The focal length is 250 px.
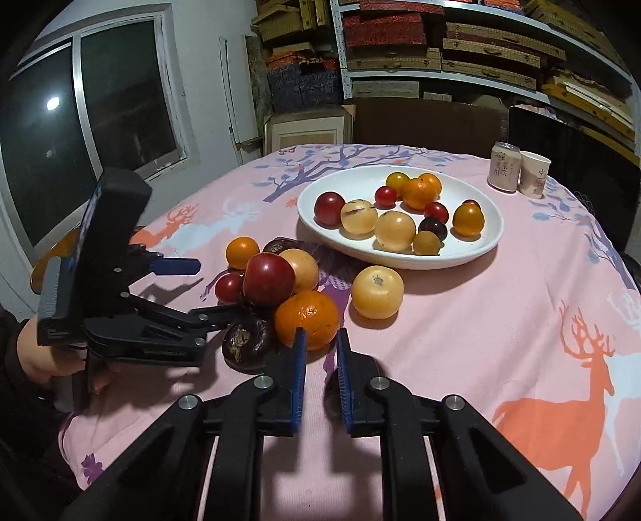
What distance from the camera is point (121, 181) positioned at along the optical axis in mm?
87

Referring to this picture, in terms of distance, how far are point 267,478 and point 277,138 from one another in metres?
1.703

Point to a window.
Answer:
[81,121]

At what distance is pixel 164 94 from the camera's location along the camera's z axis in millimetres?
913

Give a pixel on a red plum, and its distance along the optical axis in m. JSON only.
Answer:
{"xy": [268, 279], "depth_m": 0.168}

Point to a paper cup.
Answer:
[533, 174]

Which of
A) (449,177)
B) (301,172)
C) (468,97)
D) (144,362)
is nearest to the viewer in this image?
(144,362)

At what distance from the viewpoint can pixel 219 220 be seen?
35.3 centimetres

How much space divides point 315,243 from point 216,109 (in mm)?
1477

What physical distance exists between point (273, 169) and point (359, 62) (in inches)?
42.99

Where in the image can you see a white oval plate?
[321, 193]

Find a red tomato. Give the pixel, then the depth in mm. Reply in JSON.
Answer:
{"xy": [229, 287], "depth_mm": 208}

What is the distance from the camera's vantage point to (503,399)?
0.107 metres

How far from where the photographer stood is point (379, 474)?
0.324 feet

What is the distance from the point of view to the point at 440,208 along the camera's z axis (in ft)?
0.830

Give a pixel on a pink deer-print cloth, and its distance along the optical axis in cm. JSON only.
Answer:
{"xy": [521, 299], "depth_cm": 17.2}

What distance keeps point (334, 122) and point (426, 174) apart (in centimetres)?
117.8

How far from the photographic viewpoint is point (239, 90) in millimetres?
1229

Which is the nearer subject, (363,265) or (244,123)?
(363,265)

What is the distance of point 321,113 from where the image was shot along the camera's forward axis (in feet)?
4.146

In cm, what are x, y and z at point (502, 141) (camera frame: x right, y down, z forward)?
(92.7, -67.5, 87.6)

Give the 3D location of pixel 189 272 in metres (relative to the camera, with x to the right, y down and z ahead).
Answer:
(-0.141, -0.001, 0.236)
